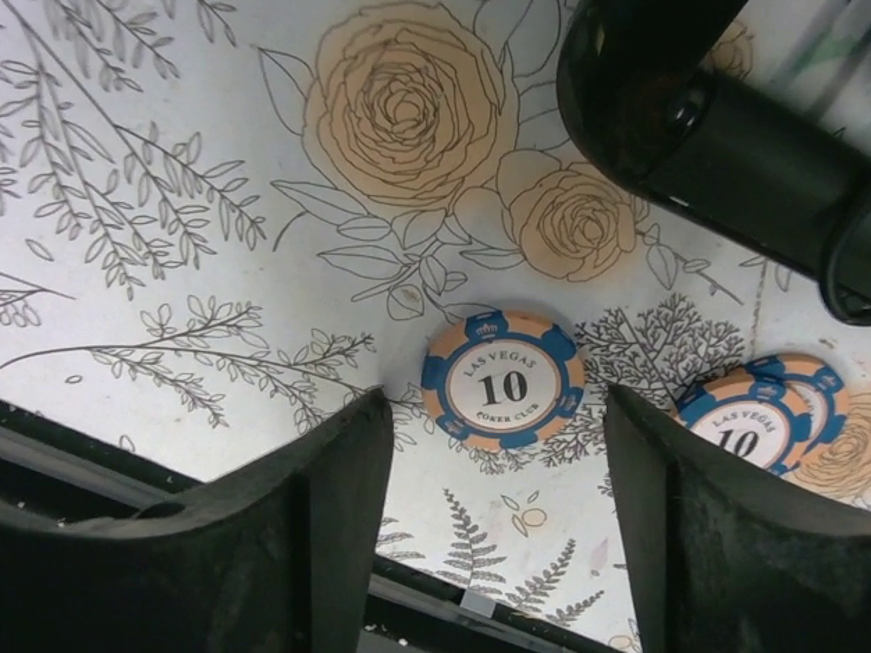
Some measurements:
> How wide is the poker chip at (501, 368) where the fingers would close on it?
3.9 cm
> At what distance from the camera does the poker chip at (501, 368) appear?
14.2 cm
